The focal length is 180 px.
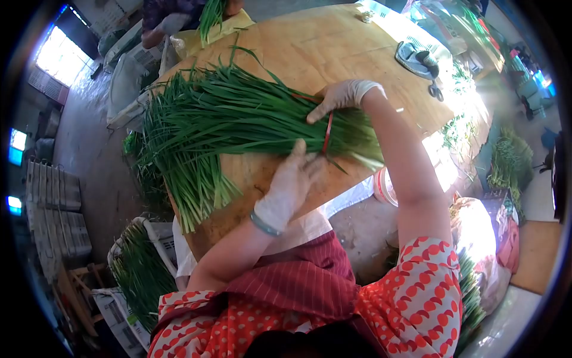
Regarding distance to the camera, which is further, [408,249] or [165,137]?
[165,137]

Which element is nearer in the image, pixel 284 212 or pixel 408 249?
pixel 408 249

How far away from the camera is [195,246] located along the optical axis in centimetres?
35.9

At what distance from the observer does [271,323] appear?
0.529 feet

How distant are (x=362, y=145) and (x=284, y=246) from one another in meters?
0.254

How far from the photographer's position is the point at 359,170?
1.205 feet

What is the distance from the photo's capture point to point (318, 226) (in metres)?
0.382

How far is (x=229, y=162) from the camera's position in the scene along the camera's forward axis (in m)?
0.386

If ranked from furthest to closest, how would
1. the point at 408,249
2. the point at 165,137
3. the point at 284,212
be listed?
1. the point at 165,137
2. the point at 284,212
3. the point at 408,249

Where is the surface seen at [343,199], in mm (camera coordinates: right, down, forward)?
(251, 99, 803)

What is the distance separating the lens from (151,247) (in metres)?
0.498

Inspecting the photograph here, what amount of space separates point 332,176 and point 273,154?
12.8cm

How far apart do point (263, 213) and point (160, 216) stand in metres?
0.927

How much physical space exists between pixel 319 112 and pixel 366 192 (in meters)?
0.573

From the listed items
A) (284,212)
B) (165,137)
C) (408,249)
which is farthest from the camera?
(165,137)

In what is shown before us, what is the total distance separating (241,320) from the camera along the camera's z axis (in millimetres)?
157

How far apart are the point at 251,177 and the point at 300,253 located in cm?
18.9

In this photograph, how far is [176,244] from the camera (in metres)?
0.460

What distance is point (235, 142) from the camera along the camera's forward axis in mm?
361

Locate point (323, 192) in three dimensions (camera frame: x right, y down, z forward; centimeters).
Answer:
(7.2, 2.9, 36.5)

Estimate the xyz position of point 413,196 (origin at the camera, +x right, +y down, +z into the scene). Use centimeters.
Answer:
(16.9, 2.4, 20.4)

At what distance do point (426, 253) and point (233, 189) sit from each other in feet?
1.149
